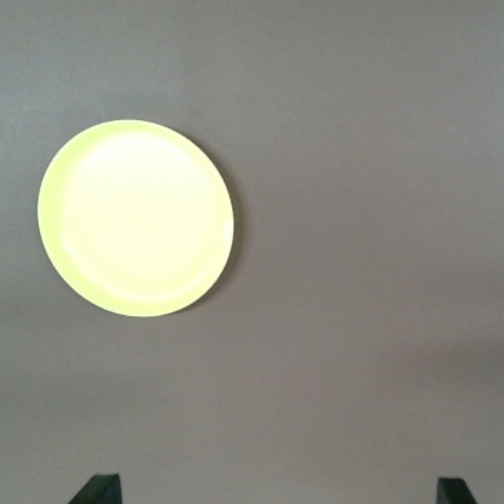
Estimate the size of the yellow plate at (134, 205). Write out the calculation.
True span ≈ 18.6 cm
Opposite edges: (135, 120), (135, 315)
Span in pixels = 315 - 120 = 195 px
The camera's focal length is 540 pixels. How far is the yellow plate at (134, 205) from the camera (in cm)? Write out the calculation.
Distance = focal length · true span / span in pixels = 540 · 18.6 / 195 = 51.5 cm
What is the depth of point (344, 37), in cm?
48.3
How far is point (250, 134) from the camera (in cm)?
50.3
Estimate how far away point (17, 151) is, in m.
0.507
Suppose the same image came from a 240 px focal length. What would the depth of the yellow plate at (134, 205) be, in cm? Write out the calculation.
Distance = focal length · true span / span in pixels = 240 · 18.6 / 195 = 22.9 cm
